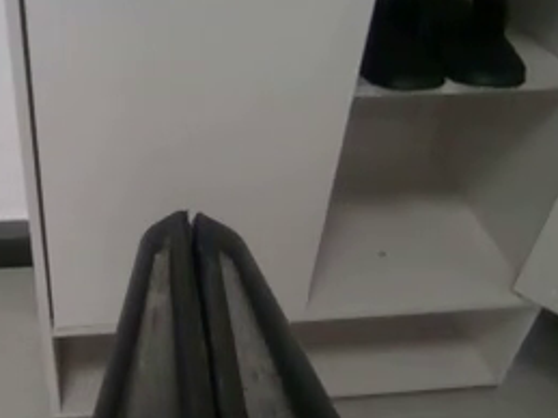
Query: Which of the spot at pixel x=268, y=194 and the spot at pixel x=42, y=113 is at the greater distance from the camera?
Options: the spot at pixel x=268, y=194 | the spot at pixel x=42, y=113
Result: the spot at pixel x=268, y=194
Query: Judging by depth only, is the spot at pixel x=492, y=74 nearer to the viewer than the spot at pixel x=335, y=330?
Options: Yes | No
Result: Yes
Query: Between the spot at pixel x=42, y=113 and the spot at pixel x=535, y=31, what's the distance?
Options: 77.7 cm | 50.7 cm
Result: 50.7 cm
Query: in the picture how much farther away the spot at pixel x=194, y=188 is than the spot at pixel x=44, y=54
Options: 21.0 cm | 40.8 cm | 10.8 cm
Result: 10.8 cm
Query: Where along the depth axis is the spot at pixel x=535, y=31, counting from the camera?
Options: 453.7 cm | 138.7 cm | 250.9 cm | 76.7 cm
Result: 76.7 cm
Query: what is distance between the spot at pixel x=194, y=188 and the spot at pixel x=44, y=54
Options: 50.6 cm | 23.9 cm | 16.4 cm | 34.7 cm
Result: 16.4 cm
